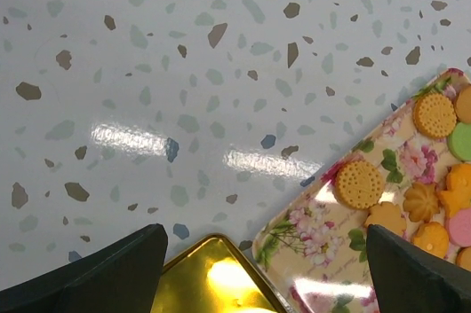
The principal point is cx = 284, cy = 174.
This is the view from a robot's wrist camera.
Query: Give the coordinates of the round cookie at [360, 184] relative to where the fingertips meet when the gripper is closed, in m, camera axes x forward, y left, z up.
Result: (0.184, -0.081, 0.014)
